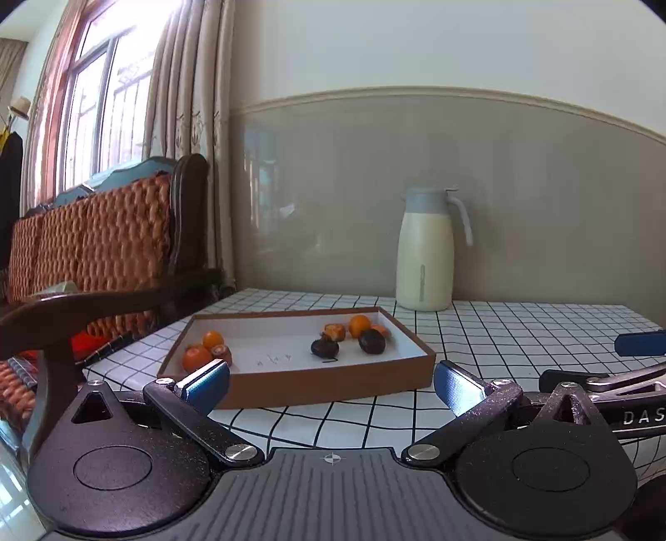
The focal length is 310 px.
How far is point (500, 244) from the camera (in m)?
0.723
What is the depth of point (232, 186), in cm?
88.3
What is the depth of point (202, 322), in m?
0.499
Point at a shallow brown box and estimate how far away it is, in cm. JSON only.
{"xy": [316, 381], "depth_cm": 33.6}
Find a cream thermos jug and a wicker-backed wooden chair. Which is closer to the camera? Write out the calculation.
Cream thermos jug: pixel (426, 254), depth ≈ 64.5 cm
Wicker-backed wooden chair: pixel (104, 250), depth ≈ 79.4 cm
Depths: 64.5 < 79.4
Answer: cream thermos jug
